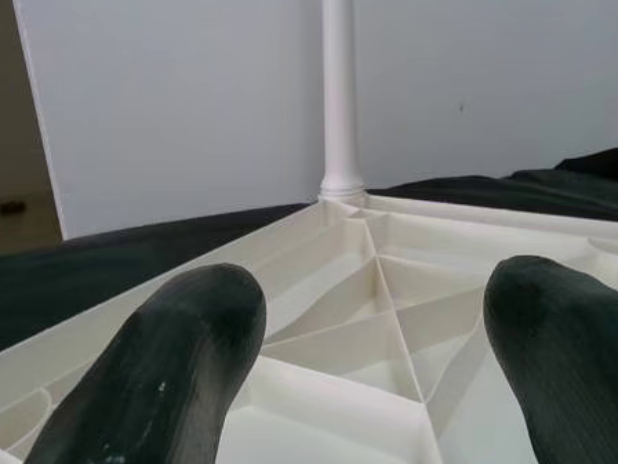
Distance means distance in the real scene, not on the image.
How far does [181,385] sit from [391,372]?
0.227 metres

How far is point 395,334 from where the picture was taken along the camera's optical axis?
0.288m

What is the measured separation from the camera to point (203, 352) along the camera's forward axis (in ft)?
0.241

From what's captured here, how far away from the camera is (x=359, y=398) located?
0.750 feet

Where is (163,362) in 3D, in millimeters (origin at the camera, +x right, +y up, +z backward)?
(-17, -15, -67)

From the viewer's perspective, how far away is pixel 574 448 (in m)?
0.070

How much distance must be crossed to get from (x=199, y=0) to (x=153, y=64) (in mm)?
76

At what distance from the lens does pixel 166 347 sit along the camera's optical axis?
69mm

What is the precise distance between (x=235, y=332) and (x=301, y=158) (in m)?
0.551

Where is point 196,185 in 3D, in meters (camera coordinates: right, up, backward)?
(-0.118, 0.049, -0.598)

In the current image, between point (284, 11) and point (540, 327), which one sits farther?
point (284, 11)

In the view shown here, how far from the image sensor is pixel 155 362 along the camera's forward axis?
2.62 inches

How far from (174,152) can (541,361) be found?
0.540 m

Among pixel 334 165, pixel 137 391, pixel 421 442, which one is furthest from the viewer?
pixel 334 165

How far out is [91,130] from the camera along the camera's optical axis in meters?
0.550

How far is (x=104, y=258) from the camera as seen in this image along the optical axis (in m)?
0.486

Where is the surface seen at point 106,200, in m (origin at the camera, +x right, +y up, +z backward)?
(-0.202, 0.031, -0.570)

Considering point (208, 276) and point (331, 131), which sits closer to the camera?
point (208, 276)

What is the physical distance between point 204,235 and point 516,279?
45.7 centimetres

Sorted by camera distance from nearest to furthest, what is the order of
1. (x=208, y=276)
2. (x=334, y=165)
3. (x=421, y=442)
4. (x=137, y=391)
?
(x=137, y=391)
(x=208, y=276)
(x=421, y=442)
(x=334, y=165)

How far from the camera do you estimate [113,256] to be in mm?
491

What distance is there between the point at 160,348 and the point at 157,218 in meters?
0.543

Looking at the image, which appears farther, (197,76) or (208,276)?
(197,76)
